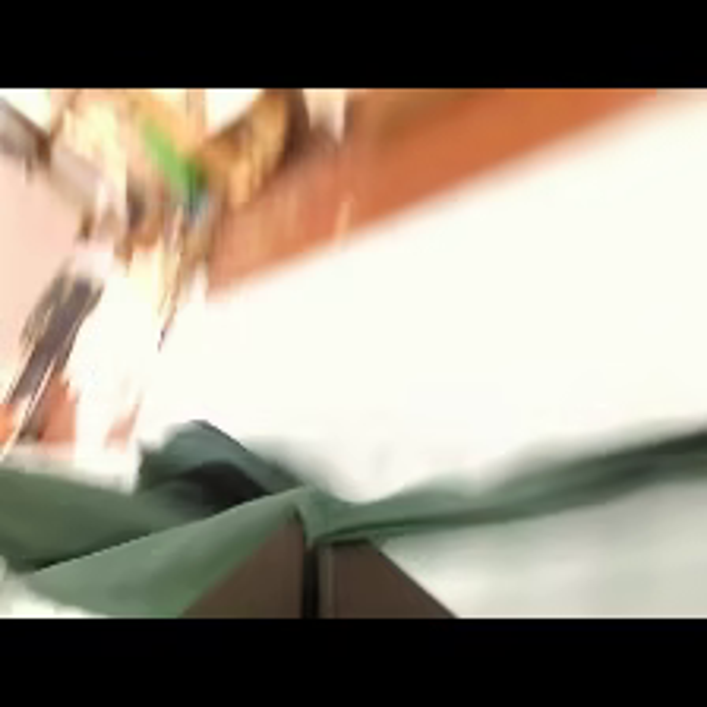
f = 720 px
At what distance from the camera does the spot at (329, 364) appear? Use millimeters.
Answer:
Approximately 706 millimeters.
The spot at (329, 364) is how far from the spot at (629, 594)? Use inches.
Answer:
Approximately 14.4 inches.
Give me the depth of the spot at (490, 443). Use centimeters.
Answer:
Approximately 53.0 centimeters.
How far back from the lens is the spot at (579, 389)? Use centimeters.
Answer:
Approximately 49.3 centimeters.
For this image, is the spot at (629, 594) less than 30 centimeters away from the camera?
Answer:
Nope.
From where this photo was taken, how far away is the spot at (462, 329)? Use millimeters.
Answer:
Approximately 596 millimeters.
